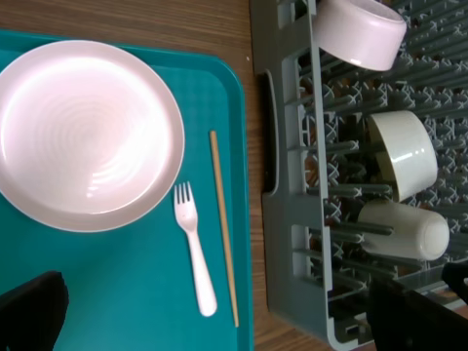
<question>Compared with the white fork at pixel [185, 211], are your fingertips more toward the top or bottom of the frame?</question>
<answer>Bottom.</answer>
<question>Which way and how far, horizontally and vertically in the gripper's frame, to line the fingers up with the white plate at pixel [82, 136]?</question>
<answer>13.7 cm to the left, 3.1 cm down.</answer>
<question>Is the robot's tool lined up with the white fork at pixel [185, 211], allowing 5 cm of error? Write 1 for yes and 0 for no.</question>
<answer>0</answer>
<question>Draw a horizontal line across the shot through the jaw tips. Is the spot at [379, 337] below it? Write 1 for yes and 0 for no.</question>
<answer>1.</answer>
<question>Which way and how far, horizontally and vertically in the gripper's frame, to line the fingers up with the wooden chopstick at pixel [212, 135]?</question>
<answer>0.7 cm to the left, 4.9 cm down.</answer>
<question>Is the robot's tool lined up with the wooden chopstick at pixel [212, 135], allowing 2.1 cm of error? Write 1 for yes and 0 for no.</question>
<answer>0</answer>
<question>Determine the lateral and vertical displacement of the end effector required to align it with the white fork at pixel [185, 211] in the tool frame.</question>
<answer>3.7 cm to the left, 12.1 cm down.</answer>
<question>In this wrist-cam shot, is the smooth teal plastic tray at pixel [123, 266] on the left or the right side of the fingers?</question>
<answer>Left.</answer>
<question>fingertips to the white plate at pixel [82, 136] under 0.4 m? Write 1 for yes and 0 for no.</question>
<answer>1</answer>
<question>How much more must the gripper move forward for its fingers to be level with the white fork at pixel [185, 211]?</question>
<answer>23.4 cm.</answer>
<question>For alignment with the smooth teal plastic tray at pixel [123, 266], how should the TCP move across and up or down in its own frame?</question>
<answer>10.1 cm to the left, 16.2 cm down.</answer>
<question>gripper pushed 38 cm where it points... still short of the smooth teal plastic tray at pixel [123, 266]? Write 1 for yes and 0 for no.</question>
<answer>0</answer>
